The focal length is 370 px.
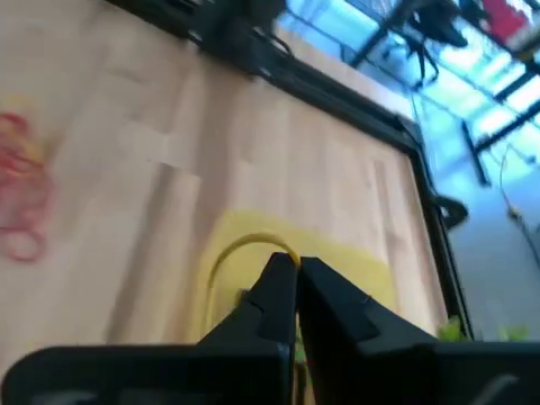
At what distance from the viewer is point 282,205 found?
1.433 ft

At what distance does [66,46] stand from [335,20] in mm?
3036

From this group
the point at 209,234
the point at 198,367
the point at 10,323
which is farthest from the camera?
the point at 209,234

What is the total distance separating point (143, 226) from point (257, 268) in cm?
11.7

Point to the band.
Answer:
[257,237]

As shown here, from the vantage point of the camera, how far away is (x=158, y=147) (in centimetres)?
38.5

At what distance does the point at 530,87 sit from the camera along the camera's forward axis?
12.323 feet

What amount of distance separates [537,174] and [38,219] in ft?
14.375

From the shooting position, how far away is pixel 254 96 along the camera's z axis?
521 millimetres

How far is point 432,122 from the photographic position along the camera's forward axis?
3.114 meters

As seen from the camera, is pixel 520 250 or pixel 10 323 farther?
pixel 520 250

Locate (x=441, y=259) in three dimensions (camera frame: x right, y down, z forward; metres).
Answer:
(0.249, 0.083, 0.533)

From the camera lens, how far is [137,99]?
0.406 metres

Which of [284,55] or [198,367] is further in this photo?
[284,55]

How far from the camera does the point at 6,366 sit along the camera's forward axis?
0.756 feet

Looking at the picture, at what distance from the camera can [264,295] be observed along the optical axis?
0.077 metres

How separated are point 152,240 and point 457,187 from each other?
280.3cm

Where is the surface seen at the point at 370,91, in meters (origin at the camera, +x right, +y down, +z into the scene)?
(0.190, -0.209, 0.691)
